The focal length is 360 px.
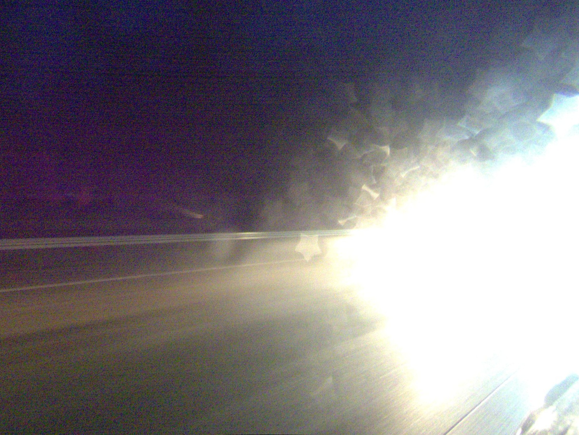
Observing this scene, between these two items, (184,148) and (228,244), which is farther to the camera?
(184,148)

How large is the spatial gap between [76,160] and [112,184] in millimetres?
6017

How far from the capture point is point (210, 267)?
10102 mm

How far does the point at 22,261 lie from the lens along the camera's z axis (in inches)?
399

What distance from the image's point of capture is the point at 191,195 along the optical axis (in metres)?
22.5

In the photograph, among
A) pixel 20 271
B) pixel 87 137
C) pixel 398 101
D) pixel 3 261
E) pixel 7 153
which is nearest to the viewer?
pixel 398 101

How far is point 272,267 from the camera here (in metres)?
10.4

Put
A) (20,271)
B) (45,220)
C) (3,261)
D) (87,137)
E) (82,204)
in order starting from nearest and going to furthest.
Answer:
(20,271), (3,261), (45,220), (82,204), (87,137)

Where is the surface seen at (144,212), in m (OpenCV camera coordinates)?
(-10.23, -0.33, 24.84)

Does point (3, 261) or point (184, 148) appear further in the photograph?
point (184, 148)

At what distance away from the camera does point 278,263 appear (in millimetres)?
11404

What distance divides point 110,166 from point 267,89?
94.5ft

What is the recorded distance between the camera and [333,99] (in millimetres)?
1296

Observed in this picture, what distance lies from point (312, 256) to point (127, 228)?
966 cm

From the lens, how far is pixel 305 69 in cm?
138

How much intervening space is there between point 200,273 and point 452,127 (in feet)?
213

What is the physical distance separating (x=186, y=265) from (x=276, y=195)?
102ft

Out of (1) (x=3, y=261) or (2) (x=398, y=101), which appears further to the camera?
(1) (x=3, y=261)

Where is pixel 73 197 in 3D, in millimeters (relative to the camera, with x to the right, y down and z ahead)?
(-15410, -1346, 24762)

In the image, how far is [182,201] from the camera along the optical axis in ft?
82.3

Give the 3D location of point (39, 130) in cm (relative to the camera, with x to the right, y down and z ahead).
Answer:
(-1679, -562, 2313)

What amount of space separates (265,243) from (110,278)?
10.7 meters

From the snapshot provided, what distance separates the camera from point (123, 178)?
31432 millimetres
